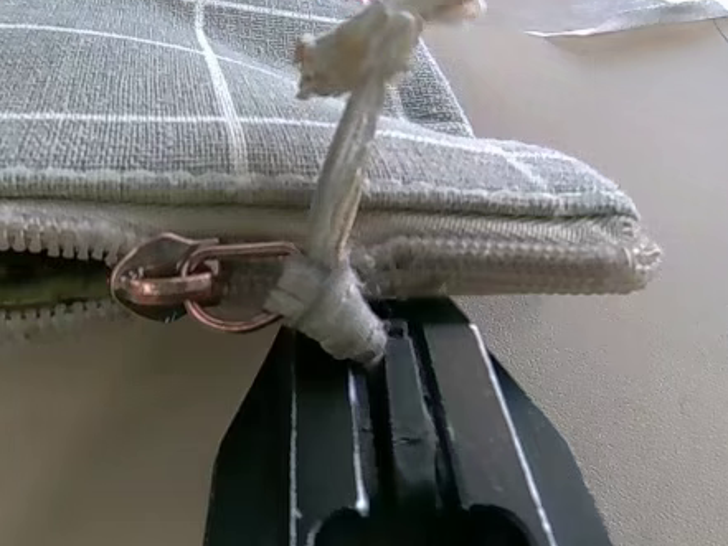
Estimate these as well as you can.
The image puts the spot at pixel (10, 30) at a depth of 0.109 m.
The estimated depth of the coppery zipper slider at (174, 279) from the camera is 0.071 m.
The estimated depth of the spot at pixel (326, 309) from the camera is 0.067 m.
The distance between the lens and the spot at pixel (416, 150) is 0.092 m.
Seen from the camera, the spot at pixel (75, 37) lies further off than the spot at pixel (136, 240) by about 0.039 m.
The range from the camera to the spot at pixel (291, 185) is 0.078 m.
